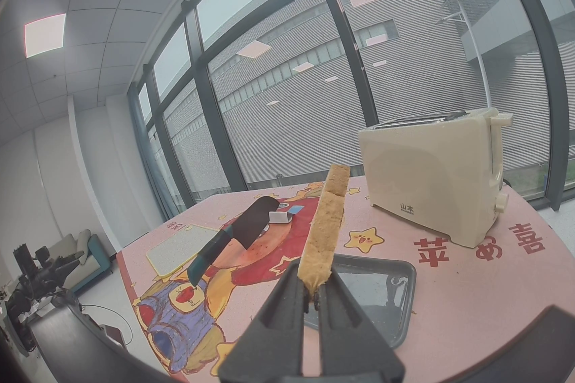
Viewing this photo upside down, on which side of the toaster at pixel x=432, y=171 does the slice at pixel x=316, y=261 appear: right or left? right
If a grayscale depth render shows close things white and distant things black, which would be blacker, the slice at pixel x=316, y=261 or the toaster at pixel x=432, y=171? the toaster
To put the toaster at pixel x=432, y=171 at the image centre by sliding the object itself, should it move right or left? left
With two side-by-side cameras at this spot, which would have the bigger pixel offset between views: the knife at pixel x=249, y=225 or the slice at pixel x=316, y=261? the slice
